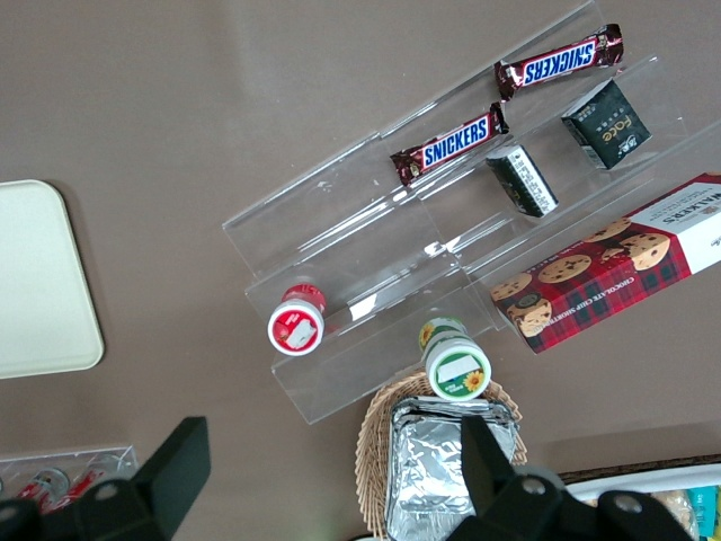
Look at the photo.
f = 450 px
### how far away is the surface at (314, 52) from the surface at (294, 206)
18.2 centimetres

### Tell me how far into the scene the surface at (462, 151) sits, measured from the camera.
48.9 centimetres

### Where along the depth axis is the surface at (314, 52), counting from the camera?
52.6 centimetres

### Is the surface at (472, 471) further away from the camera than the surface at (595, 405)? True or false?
false

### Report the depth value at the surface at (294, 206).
56.1 centimetres

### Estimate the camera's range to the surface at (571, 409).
64.2 centimetres

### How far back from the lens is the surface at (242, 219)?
56.2 centimetres

